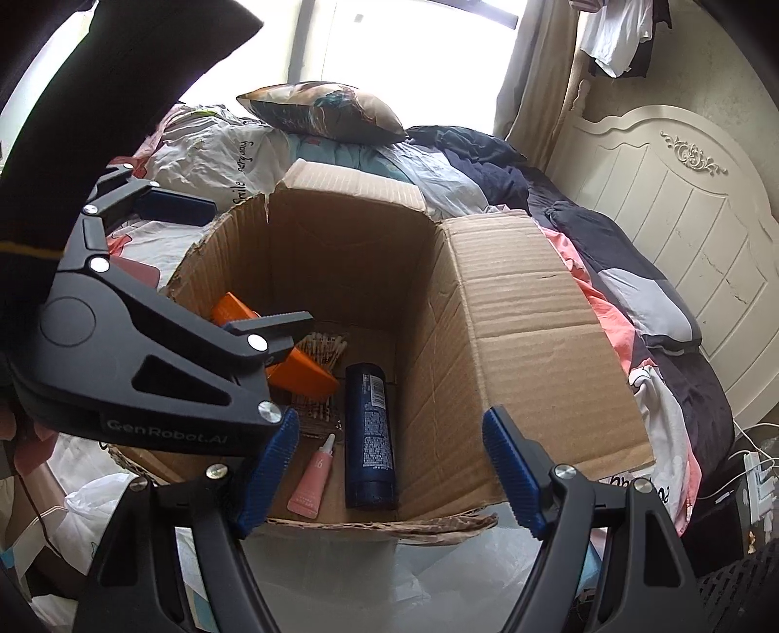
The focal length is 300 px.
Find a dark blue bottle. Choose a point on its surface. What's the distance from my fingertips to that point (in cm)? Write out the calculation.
Where the fingertips would meet: pixel (392, 415), depth ≈ 12.9 cm
Dark blue bottle: pixel (369, 429), depth ≈ 23.5 cm
Forward = object depth − fingertip depth = 23.5 − 12.9 = 10.6 cm
Right of the fingertips ≈ -1.8 cm
Down from the fingertips ≈ 4.2 cm
Distance = √(forward² + right² + down²) = √(10.6² + (-1.8)² + 4.2²) = 11.5 cm
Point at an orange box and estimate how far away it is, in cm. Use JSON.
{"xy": [305, 375], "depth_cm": 22.5}
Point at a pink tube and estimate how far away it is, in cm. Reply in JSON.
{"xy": [312, 480], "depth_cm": 21.2}
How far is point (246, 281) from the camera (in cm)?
24.6
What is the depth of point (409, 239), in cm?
27.5
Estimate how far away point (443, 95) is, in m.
1.019
